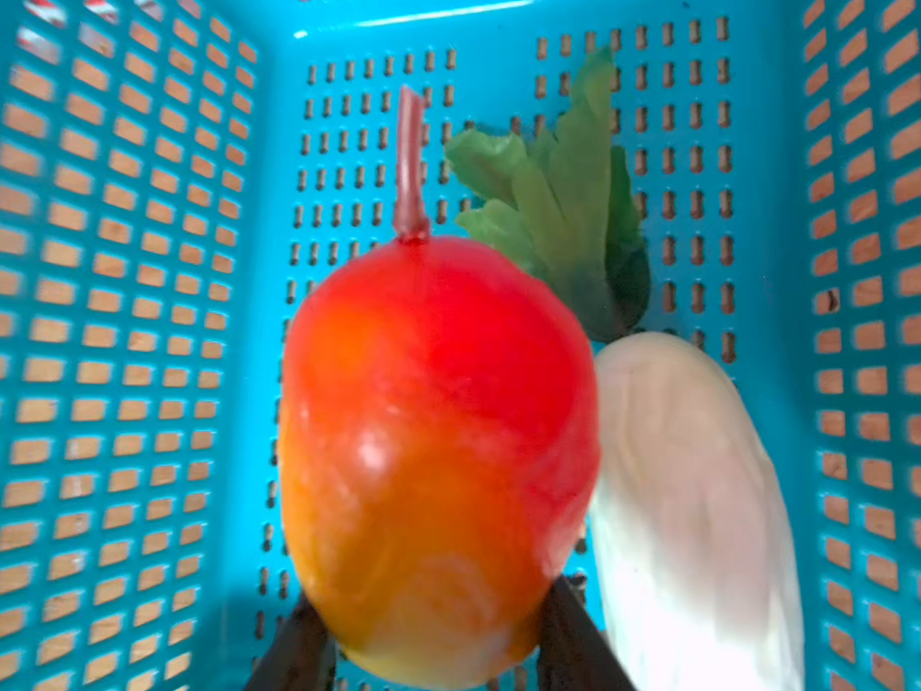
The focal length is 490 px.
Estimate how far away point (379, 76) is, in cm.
20.7
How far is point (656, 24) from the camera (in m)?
0.179
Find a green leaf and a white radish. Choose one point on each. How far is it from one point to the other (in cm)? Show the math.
Green leaf: at (485, 157), depth ≈ 18.4 cm
White radish: at (689, 521), depth ≈ 11.4 cm
Gap across the image ≈ 10.9 cm
Depth gap = 18.4 − 11.4 = 7.0 cm
Straight-line distance = √(gap across the image² + depth gap²) = √(10.9² + 7.0²) = 13.0 cm
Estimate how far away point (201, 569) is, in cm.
18.7
